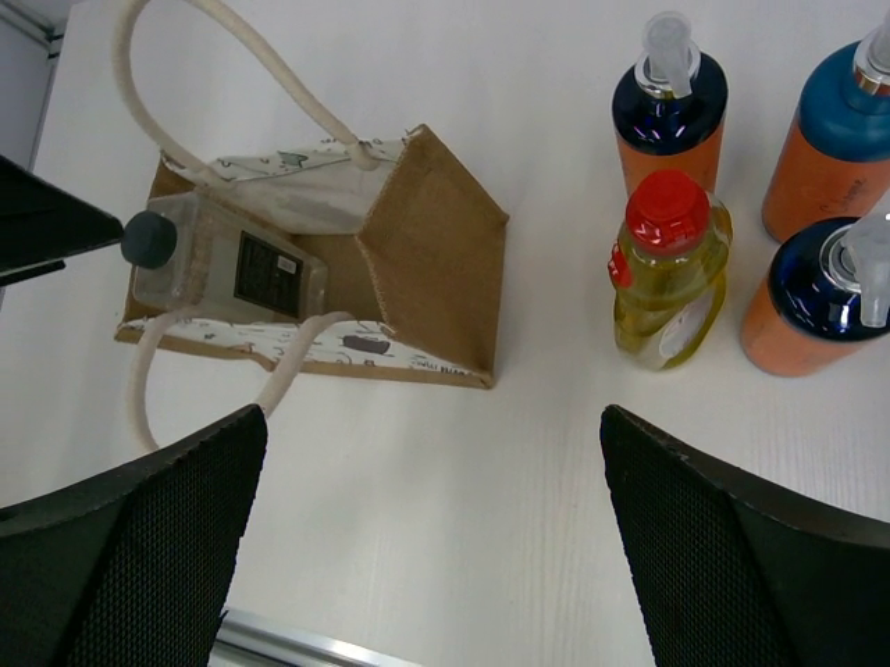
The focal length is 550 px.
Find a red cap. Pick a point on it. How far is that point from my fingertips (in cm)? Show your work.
Where the fingertips would meet: at (431, 412), depth ≈ 14.9 cm
Red cap: at (669, 209), depth ≈ 19.2 cm
Ahead = object depth - fingertip depth = 19.2 - 14.9 = 4.3 cm
Right of the fingertips ≈ 8.3 cm
Down from the fingertips ≈ -6.6 cm
Total distance = sqrt(ahead^2 + right^2 + down^2) = sqrt(4.3^2 + 8.3^2 + (-6.6)^2) = 11.4 cm
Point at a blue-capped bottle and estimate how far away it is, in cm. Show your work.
Pixel: (684, 139)
Opposite edges: (612, 103), (726, 103)
Span in the image = 726 - 612 = 114 px
True span ≈ 5.4 cm
Distance from the camera = focal length * true span / span in the image = 550 * 5.4 / 114 = 26.1 cm
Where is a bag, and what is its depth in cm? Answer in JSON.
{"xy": [406, 229], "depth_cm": 32.6}
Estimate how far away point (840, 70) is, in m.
0.23
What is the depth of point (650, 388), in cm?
37.4
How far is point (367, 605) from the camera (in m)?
0.42
